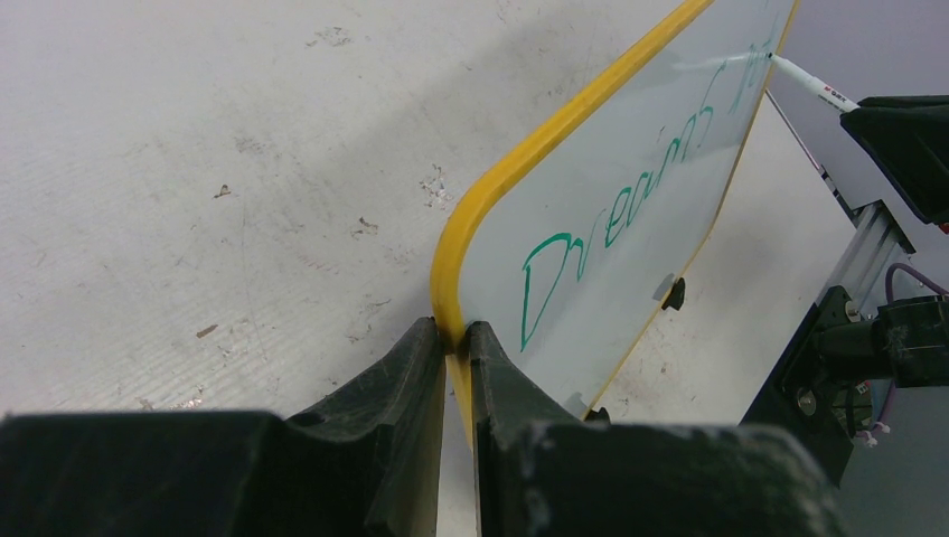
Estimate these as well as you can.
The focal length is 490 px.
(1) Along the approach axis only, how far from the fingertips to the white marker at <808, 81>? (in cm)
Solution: 22.0 centimetres.
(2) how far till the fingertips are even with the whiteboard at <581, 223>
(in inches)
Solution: 2.1 inches.
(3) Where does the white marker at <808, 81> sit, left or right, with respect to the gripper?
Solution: Right.
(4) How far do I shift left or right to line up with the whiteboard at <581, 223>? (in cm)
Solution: 4.7 centimetres right.
